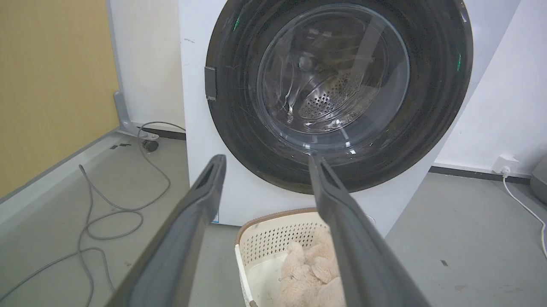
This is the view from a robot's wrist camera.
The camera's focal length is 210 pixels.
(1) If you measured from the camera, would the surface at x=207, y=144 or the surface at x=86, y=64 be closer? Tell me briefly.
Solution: The surface at x=207, y=144, by the look of it.
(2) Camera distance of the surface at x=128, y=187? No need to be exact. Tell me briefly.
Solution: It's roughly 772 mm from the lens.
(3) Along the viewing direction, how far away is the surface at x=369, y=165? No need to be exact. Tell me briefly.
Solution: Approximately 480 mm.
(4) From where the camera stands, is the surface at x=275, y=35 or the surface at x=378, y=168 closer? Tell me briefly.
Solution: the surface at x=275, y=35
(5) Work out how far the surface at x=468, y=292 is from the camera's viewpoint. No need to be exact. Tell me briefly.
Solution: The surface at x=468, y=292 sits about 571 mm away.
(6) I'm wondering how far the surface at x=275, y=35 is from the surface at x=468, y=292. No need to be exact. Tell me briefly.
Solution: About 875 mm.
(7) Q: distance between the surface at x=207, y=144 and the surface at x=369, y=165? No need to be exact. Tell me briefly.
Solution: Just about 383 mm.
